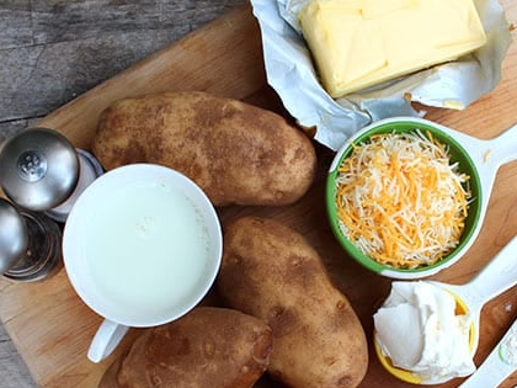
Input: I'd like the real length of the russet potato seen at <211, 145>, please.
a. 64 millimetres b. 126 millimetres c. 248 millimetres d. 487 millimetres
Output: b. 126 millimetres
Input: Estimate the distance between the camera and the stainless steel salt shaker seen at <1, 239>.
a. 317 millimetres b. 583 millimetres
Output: b. 583 millimetres
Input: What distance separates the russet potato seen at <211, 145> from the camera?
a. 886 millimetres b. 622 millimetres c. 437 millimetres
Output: b. 622 millimetres
